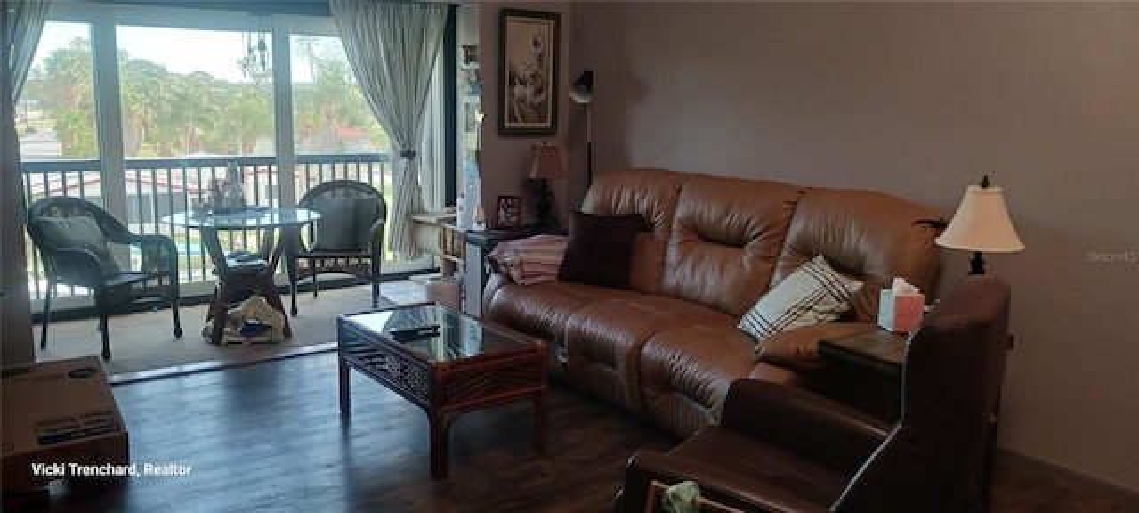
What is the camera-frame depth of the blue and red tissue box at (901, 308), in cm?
288.1
